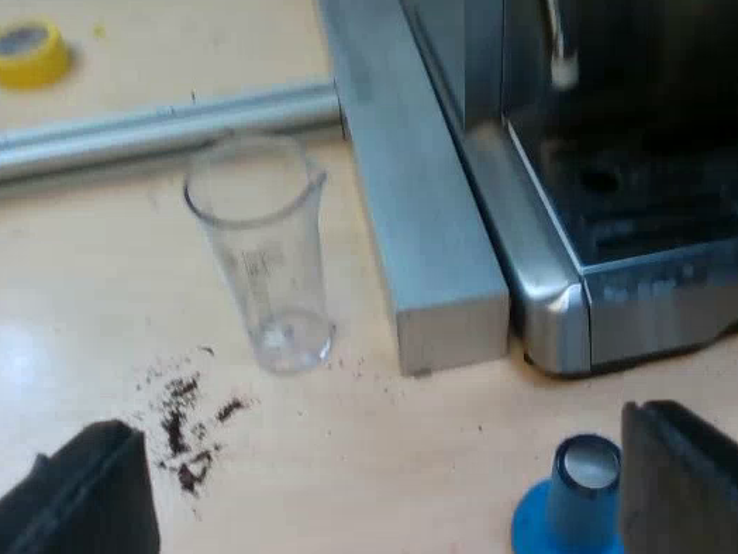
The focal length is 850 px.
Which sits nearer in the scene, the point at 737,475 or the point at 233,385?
the point at 737,475

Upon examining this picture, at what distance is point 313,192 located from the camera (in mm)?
337

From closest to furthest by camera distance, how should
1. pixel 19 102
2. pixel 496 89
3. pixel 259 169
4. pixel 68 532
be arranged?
pixel 68 532 → pixel 259 169 → pixel 496 89 → pixel 19 102

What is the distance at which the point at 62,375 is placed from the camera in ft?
1.39

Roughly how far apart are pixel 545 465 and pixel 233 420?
143 millimetres

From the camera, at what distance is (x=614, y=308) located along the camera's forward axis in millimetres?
363

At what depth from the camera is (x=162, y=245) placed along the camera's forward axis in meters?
0.48

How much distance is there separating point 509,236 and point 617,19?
0.12 m

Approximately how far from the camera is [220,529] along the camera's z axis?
1.185ft

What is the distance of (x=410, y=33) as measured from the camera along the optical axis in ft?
1.69

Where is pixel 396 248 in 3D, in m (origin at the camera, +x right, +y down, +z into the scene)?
(0.013, -0.013, 0.395)

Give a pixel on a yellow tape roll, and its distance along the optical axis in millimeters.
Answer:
[27, 54], 590 millimeters

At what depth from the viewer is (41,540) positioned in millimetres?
85

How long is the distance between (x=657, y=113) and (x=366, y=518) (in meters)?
0.25

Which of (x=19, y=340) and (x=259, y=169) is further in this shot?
(x=19, y=340)

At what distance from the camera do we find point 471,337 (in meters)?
0.39

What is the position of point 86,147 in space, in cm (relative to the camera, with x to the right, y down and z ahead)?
(-16.5, -7.6, 50.3)

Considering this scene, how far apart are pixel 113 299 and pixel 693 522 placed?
0.40 metres

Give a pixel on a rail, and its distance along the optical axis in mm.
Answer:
(114,137), 506 mm
